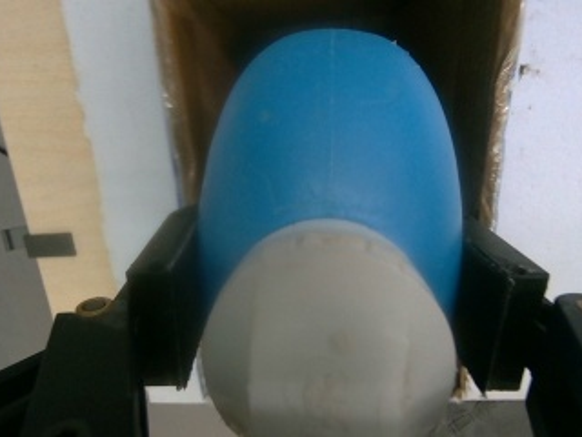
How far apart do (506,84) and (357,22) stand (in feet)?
0.539

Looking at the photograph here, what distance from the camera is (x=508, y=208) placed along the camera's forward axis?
283 mm

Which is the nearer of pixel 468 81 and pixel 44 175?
pixel 468 81

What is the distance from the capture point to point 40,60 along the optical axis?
286 millimetres

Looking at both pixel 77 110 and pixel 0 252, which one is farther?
pixel 0 252

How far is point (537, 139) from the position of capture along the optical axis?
269 millimetres

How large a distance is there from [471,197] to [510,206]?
7.32 inches

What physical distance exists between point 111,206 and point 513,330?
0.957 ft

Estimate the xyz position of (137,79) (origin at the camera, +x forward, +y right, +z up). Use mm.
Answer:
(273, -108, 98)

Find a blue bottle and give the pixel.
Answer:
(331, 155)

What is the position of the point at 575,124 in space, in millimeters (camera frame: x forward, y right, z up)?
(266, 188, 62)

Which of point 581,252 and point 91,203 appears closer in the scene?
point 581,252

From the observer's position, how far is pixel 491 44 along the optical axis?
116 millimetres

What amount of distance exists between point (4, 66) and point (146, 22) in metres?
0.123

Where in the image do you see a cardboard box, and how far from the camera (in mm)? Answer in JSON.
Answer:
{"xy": [501, 110], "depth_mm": 115}

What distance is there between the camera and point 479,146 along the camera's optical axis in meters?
0.123

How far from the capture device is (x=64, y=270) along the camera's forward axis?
13.34 inches

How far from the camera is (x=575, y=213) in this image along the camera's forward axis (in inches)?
11.10

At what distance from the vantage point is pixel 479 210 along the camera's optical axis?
0.359 feet
